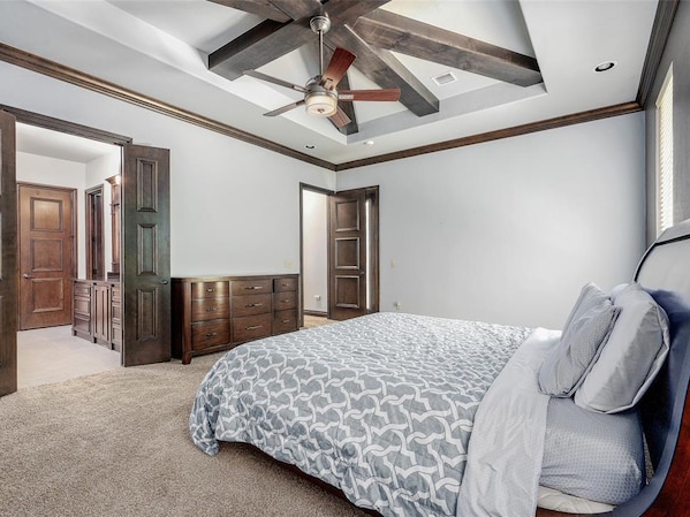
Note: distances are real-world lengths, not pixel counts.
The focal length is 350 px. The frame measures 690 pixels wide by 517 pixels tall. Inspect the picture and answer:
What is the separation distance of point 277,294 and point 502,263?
295 cm

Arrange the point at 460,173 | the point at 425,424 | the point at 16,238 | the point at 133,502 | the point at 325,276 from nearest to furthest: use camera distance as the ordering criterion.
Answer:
the point at 425,424 < the point at 133,502 < the point at 16,238 < the point at 460,173 < the point at 325,276

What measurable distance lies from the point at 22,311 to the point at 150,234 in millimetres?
3587

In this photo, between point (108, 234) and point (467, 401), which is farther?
point (108, 234)

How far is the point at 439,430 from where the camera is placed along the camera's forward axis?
4.24ft

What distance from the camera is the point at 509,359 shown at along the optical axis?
5.87ft

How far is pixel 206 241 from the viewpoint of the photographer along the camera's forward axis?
14.1 feet

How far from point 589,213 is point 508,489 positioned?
12.8ft

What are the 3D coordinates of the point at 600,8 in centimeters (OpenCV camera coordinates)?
(172, -169, 243)

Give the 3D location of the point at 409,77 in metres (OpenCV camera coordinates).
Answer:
(0.68, -1.90, 3.73)

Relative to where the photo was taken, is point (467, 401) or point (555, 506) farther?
point (467, 401)

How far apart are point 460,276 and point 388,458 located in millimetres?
3879

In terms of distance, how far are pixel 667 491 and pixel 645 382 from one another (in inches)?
14.3

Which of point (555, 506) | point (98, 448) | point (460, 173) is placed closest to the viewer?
point (555, 506)

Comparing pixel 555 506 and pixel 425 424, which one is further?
pixel 425 424

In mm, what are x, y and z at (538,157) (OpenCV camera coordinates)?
(2350, -1233, 4353)

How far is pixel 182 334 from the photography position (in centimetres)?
365

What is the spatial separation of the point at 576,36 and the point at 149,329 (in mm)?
4564

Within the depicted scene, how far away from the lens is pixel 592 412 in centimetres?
120

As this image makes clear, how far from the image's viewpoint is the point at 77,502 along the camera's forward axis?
1568 millimetres

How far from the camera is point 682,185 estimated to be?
2.22 meters

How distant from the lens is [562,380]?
51.1 inches

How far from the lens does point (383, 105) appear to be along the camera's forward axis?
4.51m
